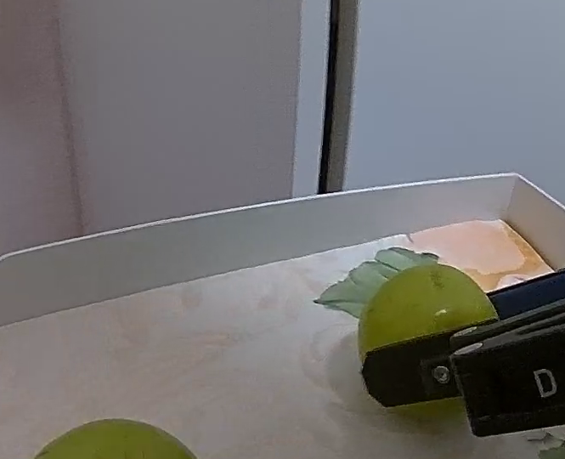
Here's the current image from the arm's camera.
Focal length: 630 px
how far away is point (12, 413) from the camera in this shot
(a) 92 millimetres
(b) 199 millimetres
b

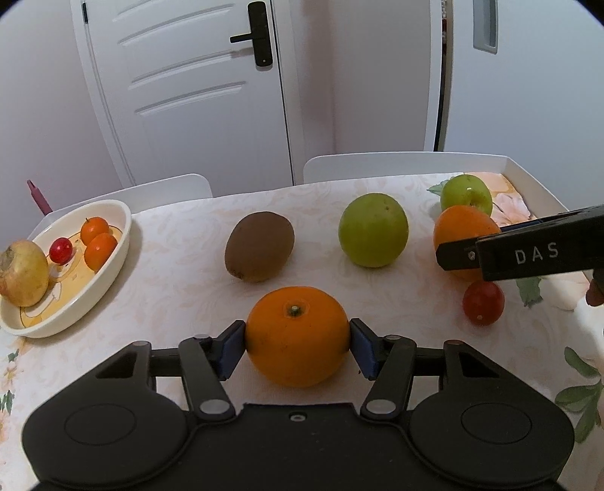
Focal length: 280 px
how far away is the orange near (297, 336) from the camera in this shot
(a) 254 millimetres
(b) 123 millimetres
b

